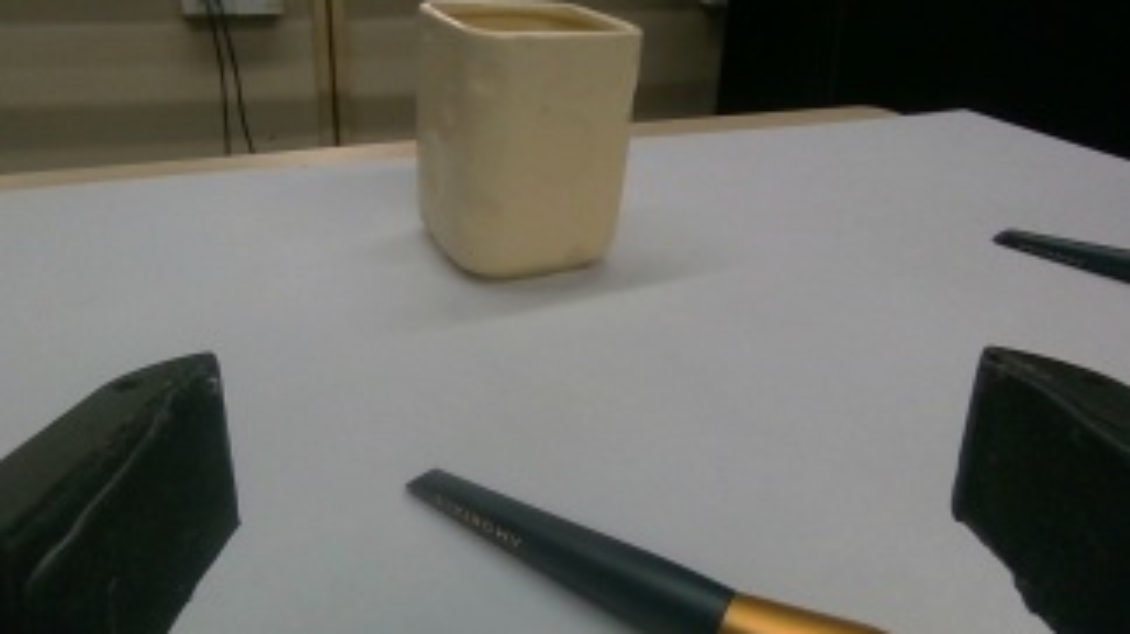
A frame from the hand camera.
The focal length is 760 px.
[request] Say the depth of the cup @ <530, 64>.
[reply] 296 mm from the camera.
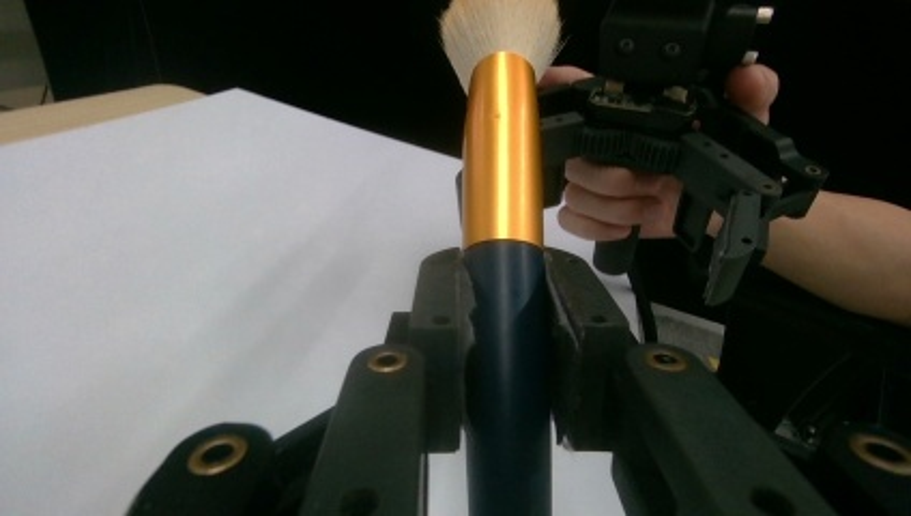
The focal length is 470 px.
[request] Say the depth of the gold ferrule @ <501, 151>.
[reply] 91 mm from the camera.
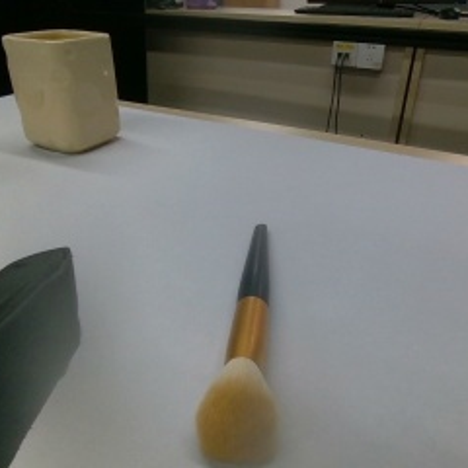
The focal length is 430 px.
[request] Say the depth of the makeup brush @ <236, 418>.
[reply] 149 mm from the camera.
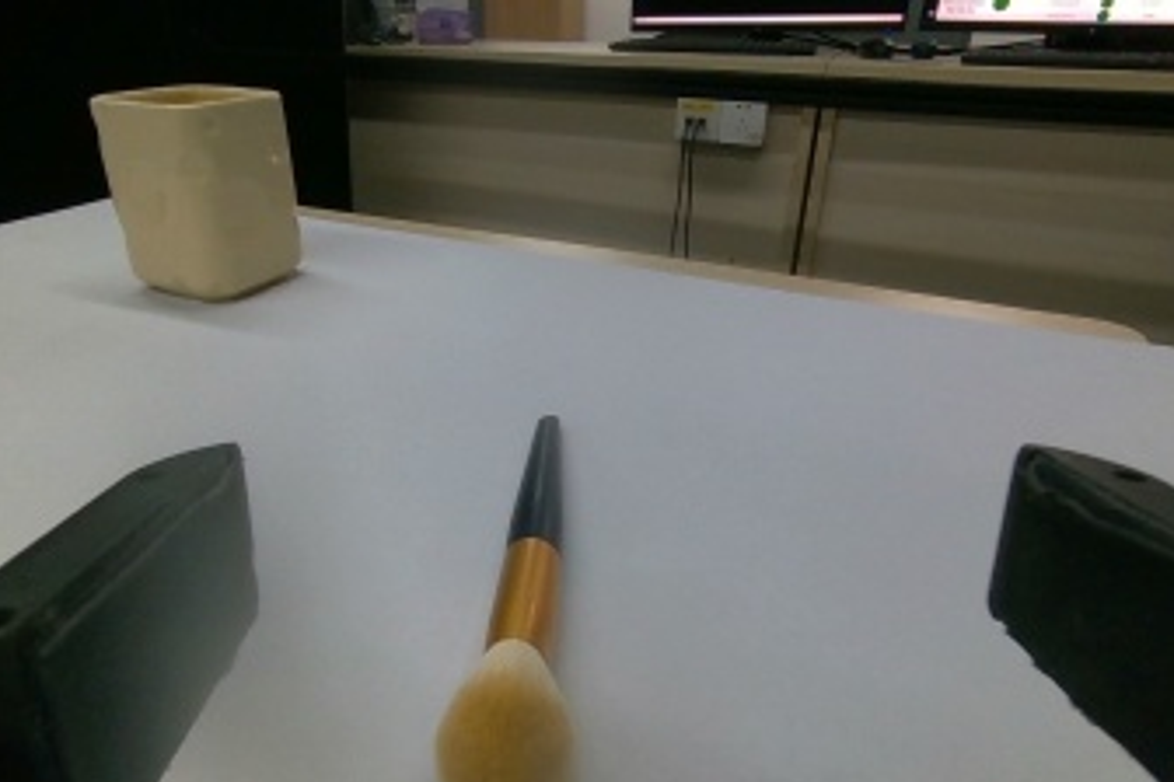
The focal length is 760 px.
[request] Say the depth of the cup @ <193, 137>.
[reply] 394 mm from the camera.
